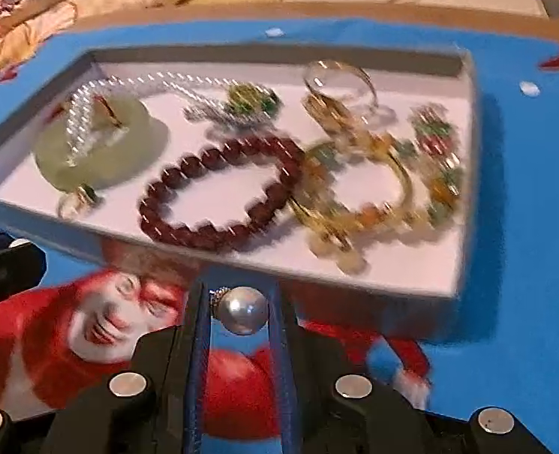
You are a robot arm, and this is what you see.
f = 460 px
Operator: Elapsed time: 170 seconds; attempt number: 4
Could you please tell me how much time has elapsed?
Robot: The elapsed time is 170 seconds.
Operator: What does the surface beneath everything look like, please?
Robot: Blue with a red and white print
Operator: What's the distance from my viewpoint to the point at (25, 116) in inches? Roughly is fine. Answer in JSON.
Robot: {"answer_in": 12}
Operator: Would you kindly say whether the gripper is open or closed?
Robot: Mostly closed, around a pearl-like item
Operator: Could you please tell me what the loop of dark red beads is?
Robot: A beaded bracelet
